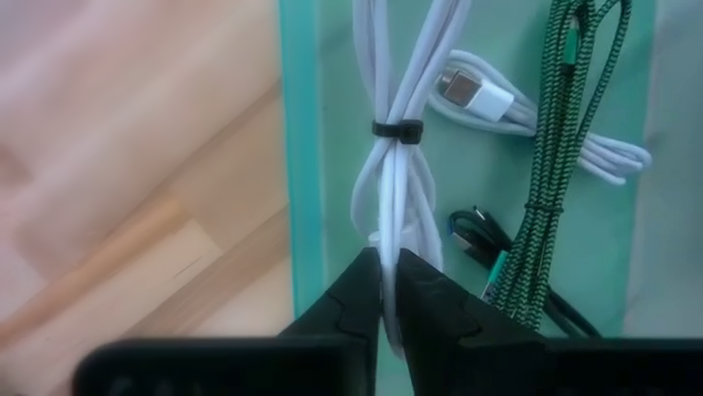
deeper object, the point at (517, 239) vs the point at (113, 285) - the point at (113, 285)
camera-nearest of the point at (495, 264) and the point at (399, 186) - the point at (399, 186)
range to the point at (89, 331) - 19.2 centimeters
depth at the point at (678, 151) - 18.8 centimeters
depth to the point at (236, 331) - 19.4 centimeters
